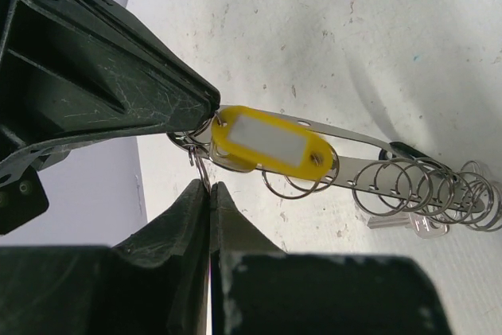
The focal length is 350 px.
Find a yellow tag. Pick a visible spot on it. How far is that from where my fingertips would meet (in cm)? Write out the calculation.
Where the fingertips would meet: at (209, 187), depth ~ 14.9 cm
Yellow tag: at (257, 138), depth ~ 12.4 cm
Ahead = object depth - fingertip depth = 12.4 - 14.9 = -2.5 cm
Right of the fingertips ~ 1.8 cm
Down from the fingertips ~ -2.1 cm
Distance = sqrt(ahead**2 + right**2 + down**2) = sqrt((-2.5)**2 + 1.8**2 + (-2.1)**2) = 3.7 cm
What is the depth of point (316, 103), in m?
0.272
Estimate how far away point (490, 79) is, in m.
0.165
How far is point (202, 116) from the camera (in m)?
0.129
